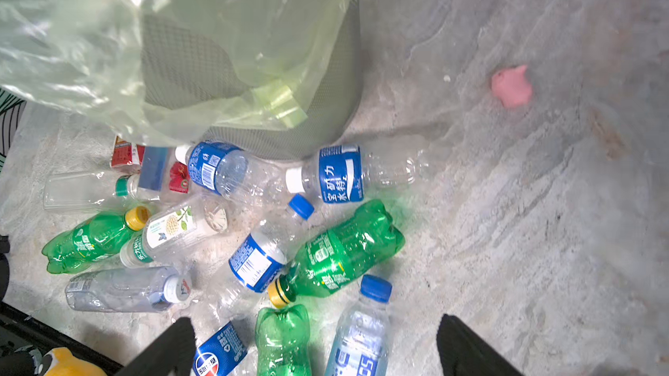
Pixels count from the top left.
To bring the crushed green bottle seen at (99,236) to the small pink toy seen at (511,86), is the motion to the right or to the left in the image?
[a] left
[b] right
=> b
If the robot picked up the crushed green bottle seen at (99,236), which way would it have to carry it in the image to reach the small pink toy seen at (511,86), down or up?
[a] up
[b] down
=> a
